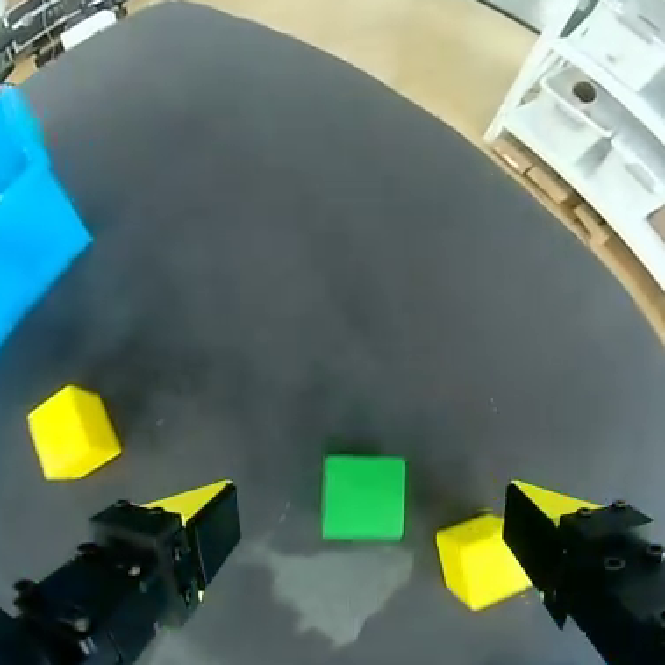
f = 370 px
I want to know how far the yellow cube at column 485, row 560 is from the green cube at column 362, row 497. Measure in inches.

From the yellow cube at column 485, row 560 to the green cube at column 362, row 497 it is 2.1 in.

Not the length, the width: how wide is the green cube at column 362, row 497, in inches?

Edge to edge, the green cube at column 362, row 497 spans 1.2 in.

